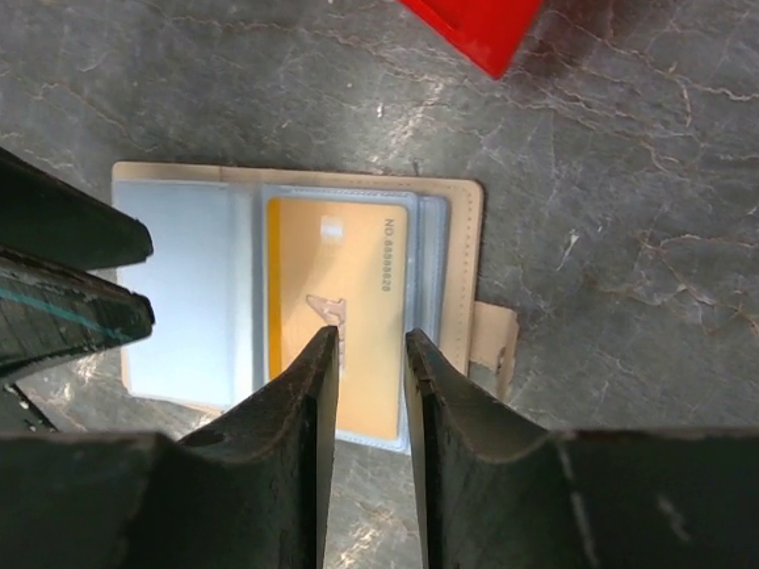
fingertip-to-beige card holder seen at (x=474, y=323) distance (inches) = 2
